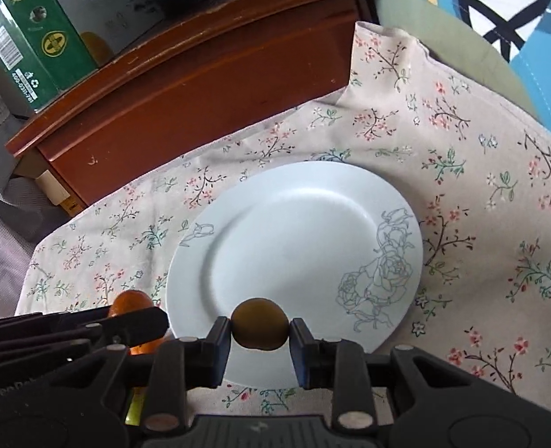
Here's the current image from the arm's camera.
In the depth comparison of the brownish-green fruit at x=259, y=324 and the green box at x=28, y=39, the closer one is the brownish-green fruit.
Pixel x=13, y=237 has a depth from the camera of 0.479 metres.
The plate at x=289, y=260 appears at a camera distance of 0.255 metres.
The green box at x=28, y=39 lies at a distance from pixel x=190, y=268 of about 0.315 metres.
The orange at x=132, y=302 is at a depth of 0.174 metres.
